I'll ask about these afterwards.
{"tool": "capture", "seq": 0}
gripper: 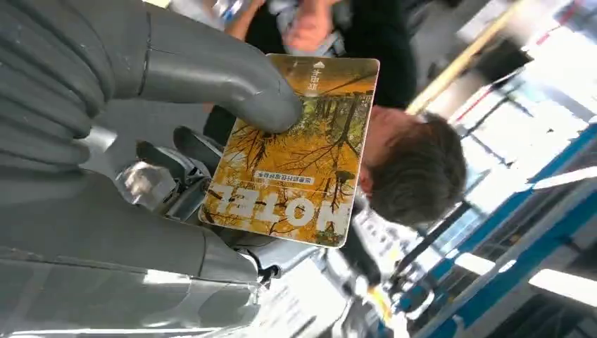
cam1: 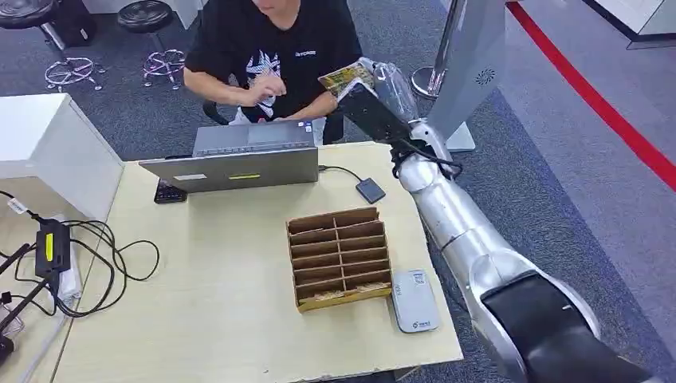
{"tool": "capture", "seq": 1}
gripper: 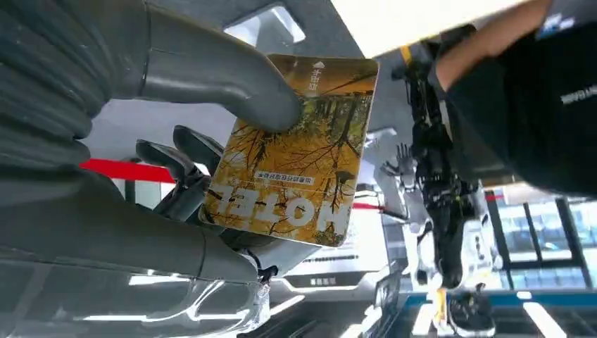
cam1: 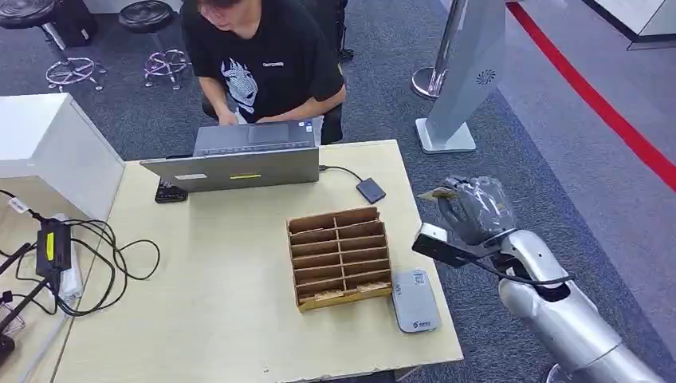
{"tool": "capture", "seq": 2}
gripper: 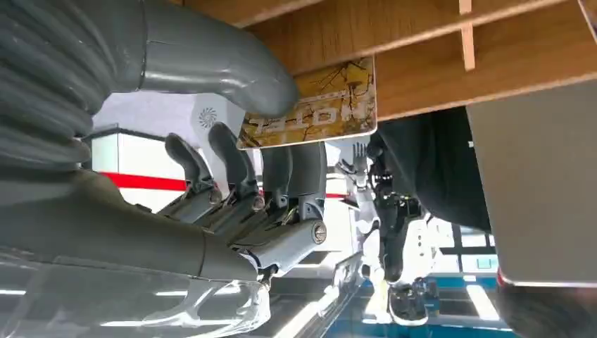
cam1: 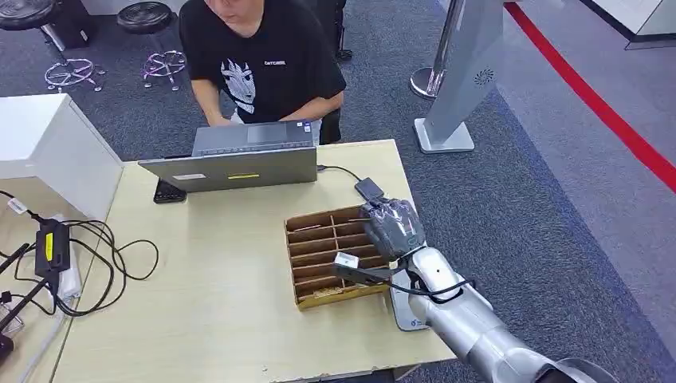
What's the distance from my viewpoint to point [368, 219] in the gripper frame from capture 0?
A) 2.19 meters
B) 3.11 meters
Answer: A)
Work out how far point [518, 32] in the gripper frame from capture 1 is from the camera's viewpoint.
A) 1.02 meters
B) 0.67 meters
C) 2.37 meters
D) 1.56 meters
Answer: B)
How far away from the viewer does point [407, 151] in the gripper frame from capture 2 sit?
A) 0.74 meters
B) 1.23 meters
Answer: A)
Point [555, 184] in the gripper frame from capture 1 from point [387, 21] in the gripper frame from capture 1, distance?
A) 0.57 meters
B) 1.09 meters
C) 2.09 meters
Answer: A)
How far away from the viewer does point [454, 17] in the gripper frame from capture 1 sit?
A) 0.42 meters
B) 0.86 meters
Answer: A)
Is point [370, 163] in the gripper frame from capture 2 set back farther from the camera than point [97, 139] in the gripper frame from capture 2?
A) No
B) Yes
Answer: A)
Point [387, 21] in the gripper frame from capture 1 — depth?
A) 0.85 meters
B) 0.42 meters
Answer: B)
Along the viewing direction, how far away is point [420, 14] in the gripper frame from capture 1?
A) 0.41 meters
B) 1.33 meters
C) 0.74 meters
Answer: A)
